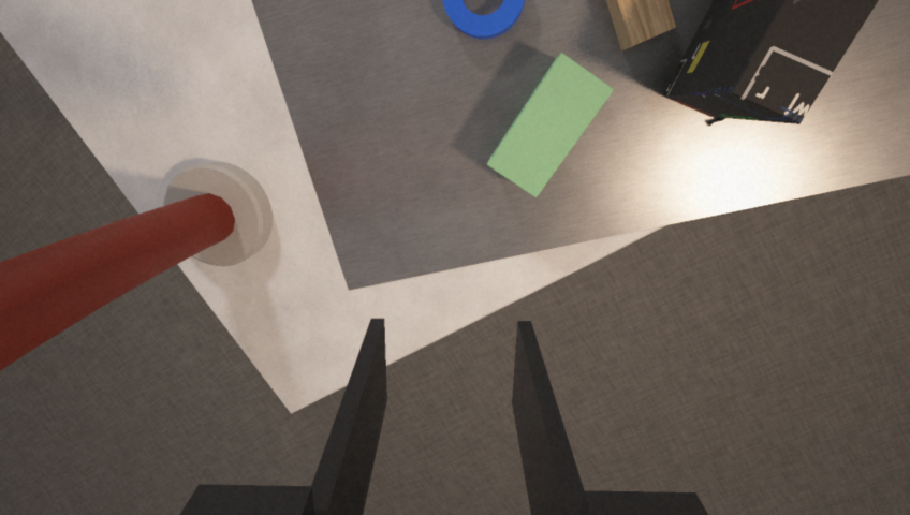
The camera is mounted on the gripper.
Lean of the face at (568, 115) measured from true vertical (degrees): 90°
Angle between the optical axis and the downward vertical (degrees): 19°
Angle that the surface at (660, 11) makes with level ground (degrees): 0°
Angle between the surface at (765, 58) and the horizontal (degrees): 0°
